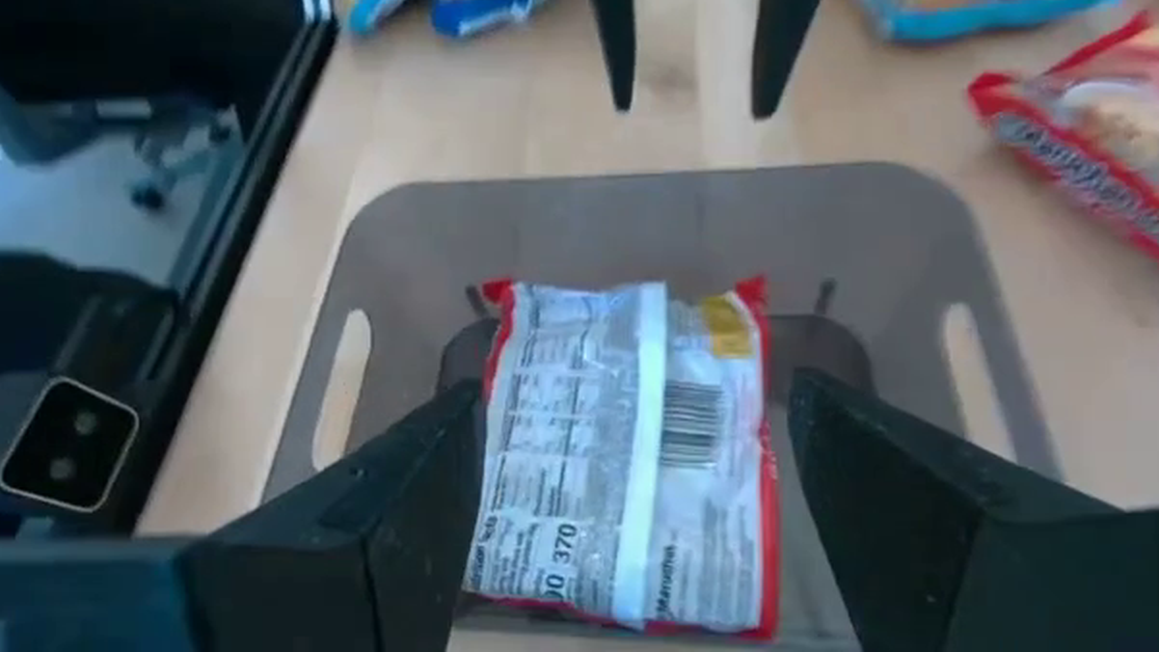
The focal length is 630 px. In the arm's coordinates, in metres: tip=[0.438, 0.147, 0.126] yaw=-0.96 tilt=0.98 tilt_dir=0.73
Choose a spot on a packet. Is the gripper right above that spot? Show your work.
Packet: at (623, 537)
Going straight down, the gripper lands at: (663, 552)
Offset right in the image ~ -0.011 m
Offset up in the image ~ 0.004 m
Image right, in the arm's axes = (cos(yaw), sin(yaw)) = (cos(-0.96), sin(-0.96)) = (0.574, -0.819)
Image up, in the arm's axes = (-sin(yaw), cos(yaw)) = (0.819, 0.574)
Move = offset right * image right + offset up * image up = -0.011 * (0.574, -0.819) + 0.004 * (0.819, 0.574) = (-0.003, 0.011) m
Target = tip + move = (0.438, 0.147) + (-0.003, 0.011) = (0.435, 0.158) m
Length of the move = sqrt((-0.003)**2 + 0.011**2) = 0.011 m
Lined up (within 0.02 m)? 0.011 < 0.02, so yes
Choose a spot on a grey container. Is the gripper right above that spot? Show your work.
Grey container: at (855, 234)
Going straight down, the gripper lands at: (663, 552)
Offset right in the image ~ 0.077 m
Offset up in the image ~ 0.103 m
Image right, in the arm's axes = (cos(yaw), sin(yaw)) = (cos(-0.96), sin(-0.96)) = (0.574, -0.819)
Image up, in the arm's axes = (-sin(yaw), cos(yaw)) = (0.819, 0.574)
Move = offset right * image right + offset up * image up = 0.077 * (0.574, -0.819) + 0.103 * (0.819, 0.574) = (0.129, -0.004) m
Target = tip + move = (0.438, 0.147) + (0.129, -0.004) = (0.567, 0.143) m
Length of the move = sqrt(0.129**2 + (-0.004)**2) = 0.129 m
Lined up (within 0.02 m)? 0.129 >= 0.02, so no
